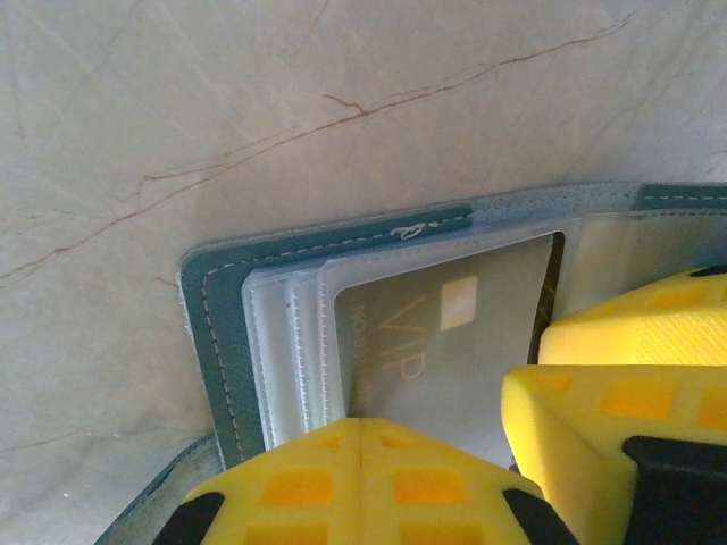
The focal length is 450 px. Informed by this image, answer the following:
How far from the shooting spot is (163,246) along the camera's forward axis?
0.074 m

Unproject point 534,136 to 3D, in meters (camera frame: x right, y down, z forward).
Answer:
(0.037, -0.029, 0.094)

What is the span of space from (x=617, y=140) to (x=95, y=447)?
5.08 inches

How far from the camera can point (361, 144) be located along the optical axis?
80 millimetres

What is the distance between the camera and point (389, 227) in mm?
86

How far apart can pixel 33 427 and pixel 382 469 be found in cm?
6.2

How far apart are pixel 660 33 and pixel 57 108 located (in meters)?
0.116

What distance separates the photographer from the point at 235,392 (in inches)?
3.30

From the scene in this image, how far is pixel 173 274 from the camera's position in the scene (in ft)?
0.251

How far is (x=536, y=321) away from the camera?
10.6 centimetres

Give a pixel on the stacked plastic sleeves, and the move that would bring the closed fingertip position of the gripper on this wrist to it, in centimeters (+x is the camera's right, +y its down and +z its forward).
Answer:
(284, 341), offset (-1.4, -2.3, -1.1)

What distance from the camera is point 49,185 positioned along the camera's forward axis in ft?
0.211

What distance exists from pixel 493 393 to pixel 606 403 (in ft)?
0.127

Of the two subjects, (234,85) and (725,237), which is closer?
(234,85)

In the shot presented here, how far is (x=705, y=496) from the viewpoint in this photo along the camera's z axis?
0.050 m

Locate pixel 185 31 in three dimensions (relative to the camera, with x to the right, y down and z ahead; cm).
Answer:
(-2.4, -3.5, 6.3)

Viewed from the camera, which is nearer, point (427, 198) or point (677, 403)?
point (677, 403)

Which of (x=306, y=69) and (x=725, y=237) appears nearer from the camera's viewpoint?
(x=306, y=69)

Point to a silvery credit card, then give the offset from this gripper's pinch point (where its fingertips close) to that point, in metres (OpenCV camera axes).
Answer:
(437, 341), offset (0.016, -0.021, 0.001)
